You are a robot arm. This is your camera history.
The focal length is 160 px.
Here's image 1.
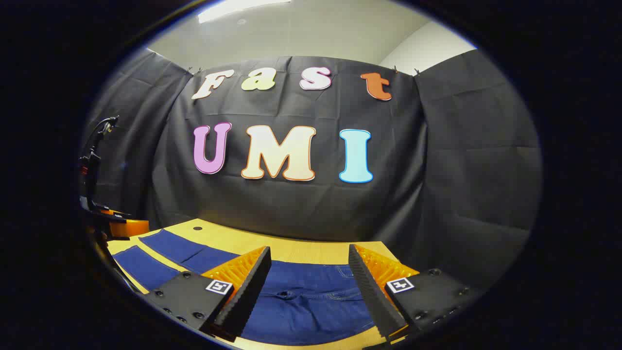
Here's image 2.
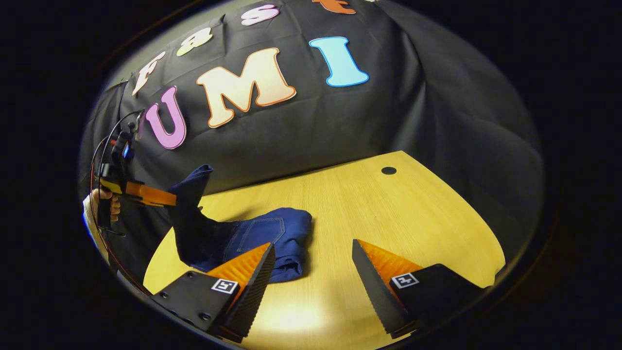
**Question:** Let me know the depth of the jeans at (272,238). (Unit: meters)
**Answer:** 0.332 metres

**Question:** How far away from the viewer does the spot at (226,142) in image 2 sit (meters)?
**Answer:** 0.543 metres

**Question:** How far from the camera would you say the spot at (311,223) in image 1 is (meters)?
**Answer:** 0.727 metres

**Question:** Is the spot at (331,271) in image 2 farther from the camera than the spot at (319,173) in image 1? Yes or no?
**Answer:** no

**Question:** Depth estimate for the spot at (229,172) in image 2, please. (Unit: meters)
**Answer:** 0.626 metres

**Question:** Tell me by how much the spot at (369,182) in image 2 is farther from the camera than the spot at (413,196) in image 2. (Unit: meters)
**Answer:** 0.119 metres

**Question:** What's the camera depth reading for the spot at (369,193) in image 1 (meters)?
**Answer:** 0.726 metres

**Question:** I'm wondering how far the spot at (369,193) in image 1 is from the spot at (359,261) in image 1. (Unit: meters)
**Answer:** 0.661 metres

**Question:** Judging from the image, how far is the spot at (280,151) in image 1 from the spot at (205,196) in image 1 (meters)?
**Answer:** 0.498 metres

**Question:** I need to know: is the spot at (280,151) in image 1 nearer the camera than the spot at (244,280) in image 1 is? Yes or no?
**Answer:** no

